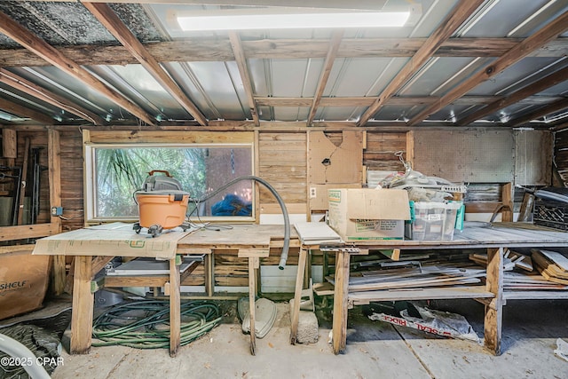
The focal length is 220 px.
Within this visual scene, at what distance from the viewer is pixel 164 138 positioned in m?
2.85

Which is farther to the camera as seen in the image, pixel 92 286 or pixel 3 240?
pixel 3 240

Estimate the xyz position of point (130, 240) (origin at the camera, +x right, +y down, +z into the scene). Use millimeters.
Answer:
(-1236, 413, 1797)

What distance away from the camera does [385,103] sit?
2145 millimetres

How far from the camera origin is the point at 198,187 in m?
2.93

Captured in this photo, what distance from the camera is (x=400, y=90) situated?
2.10m

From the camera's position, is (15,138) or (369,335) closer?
(369,335)

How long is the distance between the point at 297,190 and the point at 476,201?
2391mm

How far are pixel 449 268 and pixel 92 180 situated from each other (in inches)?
167

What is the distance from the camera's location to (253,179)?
2668mm

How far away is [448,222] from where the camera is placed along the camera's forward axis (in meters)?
1.83

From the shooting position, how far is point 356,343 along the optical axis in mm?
2023

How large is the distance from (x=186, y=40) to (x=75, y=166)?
2631 mm

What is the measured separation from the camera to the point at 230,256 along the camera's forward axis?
296 cm

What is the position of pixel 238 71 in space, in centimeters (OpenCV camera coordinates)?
(-36, -94, 178)

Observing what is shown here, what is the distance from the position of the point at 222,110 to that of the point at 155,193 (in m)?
1.22

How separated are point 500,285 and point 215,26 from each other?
2.81 m

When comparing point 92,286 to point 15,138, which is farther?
point 15,138

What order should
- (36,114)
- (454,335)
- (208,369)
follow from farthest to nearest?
(36,114) > (454,335) > (208,369)

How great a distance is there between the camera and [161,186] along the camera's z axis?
2.08m

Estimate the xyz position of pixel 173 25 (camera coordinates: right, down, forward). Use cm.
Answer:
(-57, -84, 115)

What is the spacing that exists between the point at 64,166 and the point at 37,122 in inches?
23.1

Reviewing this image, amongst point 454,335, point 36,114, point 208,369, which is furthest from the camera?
point 36,114
